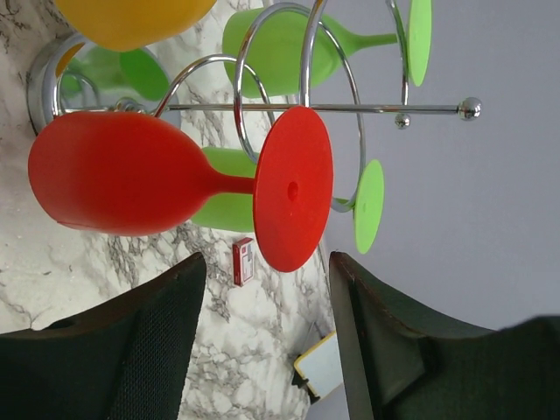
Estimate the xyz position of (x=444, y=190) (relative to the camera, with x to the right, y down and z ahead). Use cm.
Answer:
(30.4, -4.6, 64.4)

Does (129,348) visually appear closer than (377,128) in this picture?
Yes

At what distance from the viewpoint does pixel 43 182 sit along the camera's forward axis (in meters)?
0.200

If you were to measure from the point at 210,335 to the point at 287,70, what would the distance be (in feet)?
1.271

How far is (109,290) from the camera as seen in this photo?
349mm

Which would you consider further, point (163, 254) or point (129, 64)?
point (163, 254)

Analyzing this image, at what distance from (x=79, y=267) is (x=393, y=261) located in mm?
689

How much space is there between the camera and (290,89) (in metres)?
0.310

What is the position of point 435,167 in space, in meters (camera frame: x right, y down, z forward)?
(0.277, -0.086, 0.622)

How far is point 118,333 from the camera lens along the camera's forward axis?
67 mm

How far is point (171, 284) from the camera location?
0.333 feet

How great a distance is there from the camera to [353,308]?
3.90 inches

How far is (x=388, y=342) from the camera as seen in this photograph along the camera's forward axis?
0.225ft

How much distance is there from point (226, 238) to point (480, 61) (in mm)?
448

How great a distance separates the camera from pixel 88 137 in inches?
7.30

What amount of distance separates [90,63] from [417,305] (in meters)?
0.314

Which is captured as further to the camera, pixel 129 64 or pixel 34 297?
pixel 129 64
